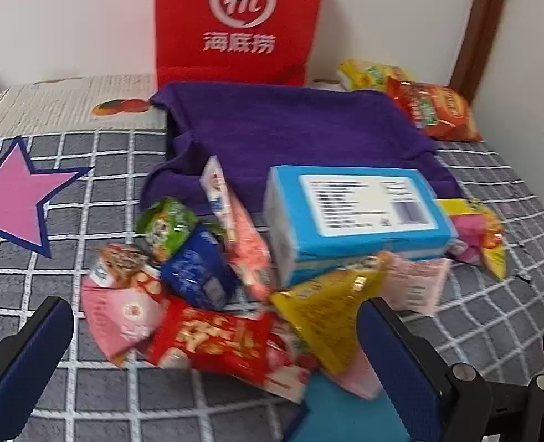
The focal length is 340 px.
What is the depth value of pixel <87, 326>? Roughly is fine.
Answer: 21 centimeters
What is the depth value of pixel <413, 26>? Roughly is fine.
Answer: 59 centimeters
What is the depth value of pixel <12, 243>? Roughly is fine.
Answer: 23 centimeters
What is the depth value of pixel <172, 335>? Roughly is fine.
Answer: 19 centimeters
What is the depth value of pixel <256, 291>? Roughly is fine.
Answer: 23 centimeters
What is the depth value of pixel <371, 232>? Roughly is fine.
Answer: 25 centimeters
